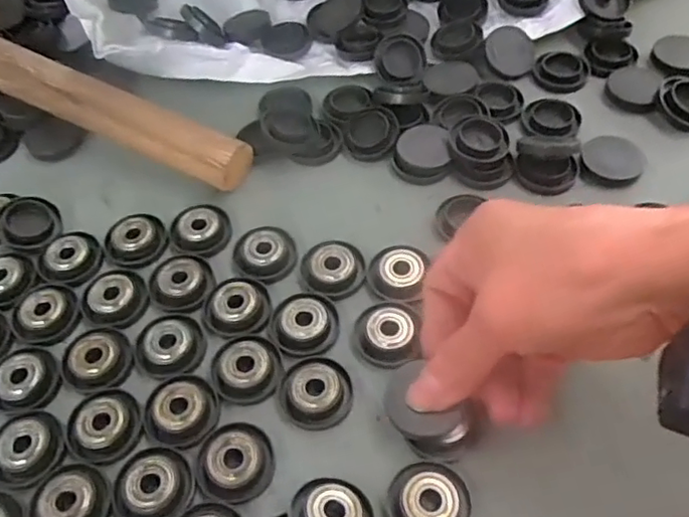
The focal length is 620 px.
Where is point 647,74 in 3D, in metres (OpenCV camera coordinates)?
(0.184, -0.111, 0.382)

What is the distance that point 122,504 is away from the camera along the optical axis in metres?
0.25

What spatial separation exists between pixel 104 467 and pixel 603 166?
290mm

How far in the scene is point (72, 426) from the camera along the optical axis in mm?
267

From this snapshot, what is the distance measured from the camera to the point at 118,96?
1.143 ft

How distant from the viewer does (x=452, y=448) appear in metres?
0.26

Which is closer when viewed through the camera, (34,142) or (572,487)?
(572,487)

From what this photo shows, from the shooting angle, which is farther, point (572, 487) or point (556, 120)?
point (556, 120)

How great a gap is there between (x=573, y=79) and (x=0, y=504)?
1.229 feet

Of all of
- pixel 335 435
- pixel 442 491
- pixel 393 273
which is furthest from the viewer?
pixel 393 273

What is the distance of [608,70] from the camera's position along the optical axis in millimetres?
383

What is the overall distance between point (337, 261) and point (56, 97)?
19.2 centimetres

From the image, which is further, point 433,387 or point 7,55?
point 7,55

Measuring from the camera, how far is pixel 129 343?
0.29 m

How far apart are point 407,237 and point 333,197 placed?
2.02 inches

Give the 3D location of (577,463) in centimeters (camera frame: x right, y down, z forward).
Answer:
(9.5, 8.4, 25.4)

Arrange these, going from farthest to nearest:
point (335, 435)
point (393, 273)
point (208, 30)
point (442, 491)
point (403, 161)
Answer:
point (208, 30) → point (403, 161) → point (393, 273) → point (335, 435) → point (442, 491)

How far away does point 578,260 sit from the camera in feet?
0.66

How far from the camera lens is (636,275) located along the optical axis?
20.0 centimetres

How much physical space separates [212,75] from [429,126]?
146 millimetres

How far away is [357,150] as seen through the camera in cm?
36.2

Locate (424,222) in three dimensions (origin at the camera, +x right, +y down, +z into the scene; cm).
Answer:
(4.2, -1.9, 32.6)

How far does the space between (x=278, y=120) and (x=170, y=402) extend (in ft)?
0.56
